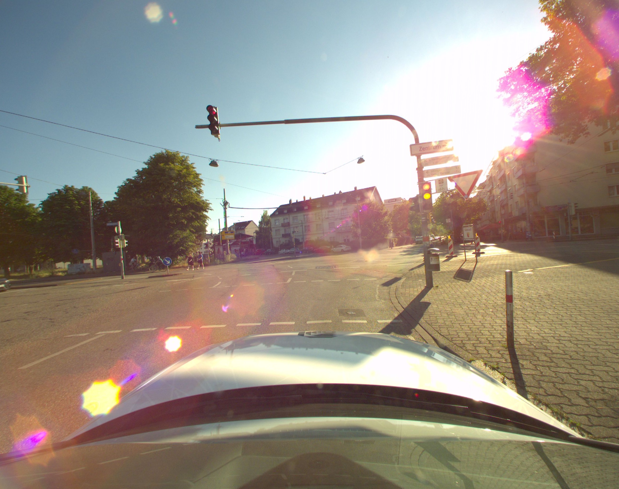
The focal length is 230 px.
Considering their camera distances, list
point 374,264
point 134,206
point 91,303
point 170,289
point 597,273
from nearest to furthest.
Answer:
point 597,273, point 91,303, point 170,289, point 374,264, point 134,206

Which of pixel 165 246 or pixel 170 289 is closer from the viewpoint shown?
pixel 170 289

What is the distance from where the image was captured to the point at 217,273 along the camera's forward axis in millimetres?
15240

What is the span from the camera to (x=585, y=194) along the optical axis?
2955 cm

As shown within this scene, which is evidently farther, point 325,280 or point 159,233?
point 159,233

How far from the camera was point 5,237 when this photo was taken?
33312 mm

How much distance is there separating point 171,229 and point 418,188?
34.1 metres

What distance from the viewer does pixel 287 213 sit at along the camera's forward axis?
78.2 meters

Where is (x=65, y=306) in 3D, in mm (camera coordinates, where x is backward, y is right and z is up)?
(-8221, -8807, -2236)

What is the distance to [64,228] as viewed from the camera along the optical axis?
33967 millimetres

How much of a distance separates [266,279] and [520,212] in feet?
138

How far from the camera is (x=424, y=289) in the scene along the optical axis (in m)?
6.68

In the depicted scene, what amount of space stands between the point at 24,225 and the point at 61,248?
5.89 meters

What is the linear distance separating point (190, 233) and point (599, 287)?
36094 millimetres

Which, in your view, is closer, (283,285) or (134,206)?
(283,285)

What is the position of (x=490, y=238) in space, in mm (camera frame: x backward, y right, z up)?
(-34752, 26462, 666)

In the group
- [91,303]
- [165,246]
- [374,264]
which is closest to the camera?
[91,303]

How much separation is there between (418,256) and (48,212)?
49.3m

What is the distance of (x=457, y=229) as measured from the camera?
41.7 m

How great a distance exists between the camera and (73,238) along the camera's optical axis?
35.8 meters

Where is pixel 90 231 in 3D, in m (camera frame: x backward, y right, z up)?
(-35.67, -34.46, 1.82)

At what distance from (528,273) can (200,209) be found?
34348 millimetres

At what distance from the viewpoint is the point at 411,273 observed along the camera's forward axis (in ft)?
30.9
